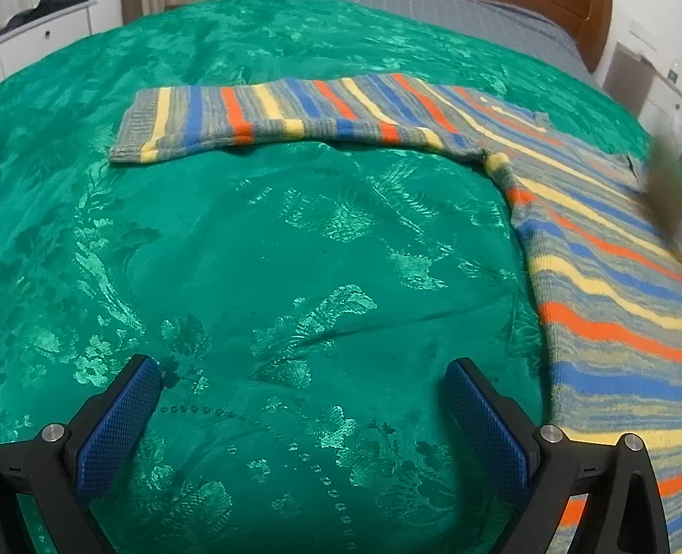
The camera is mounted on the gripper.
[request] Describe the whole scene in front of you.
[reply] A knitted garment with grey, blue, orange and yellow stripes lies spread on a shiny green cloth with a floral pattern, one sleeve stretched out to the left. My two gripper fingers with blue pads are at the bottom of the view. In the background there are white furniture, a grey cloth and a brown wooden headboard.
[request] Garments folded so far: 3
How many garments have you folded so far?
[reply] 3 garments
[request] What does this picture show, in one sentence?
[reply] It shows a striped knitted garment laid out on a green patterned cloth, with a gripper's open fingers in the foreground.
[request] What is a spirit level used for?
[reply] It is used to check whether a surface is level or upright.
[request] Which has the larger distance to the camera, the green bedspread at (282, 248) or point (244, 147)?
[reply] point (244, 147)
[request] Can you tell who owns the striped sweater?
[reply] No, the photo can't show that.
